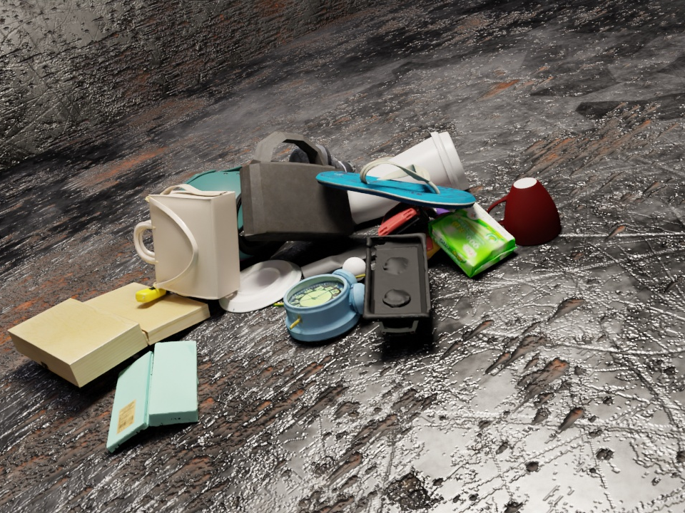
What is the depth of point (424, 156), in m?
1.172
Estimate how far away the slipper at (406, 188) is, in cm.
107.5
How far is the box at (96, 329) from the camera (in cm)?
112.6
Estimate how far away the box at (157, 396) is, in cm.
96.0
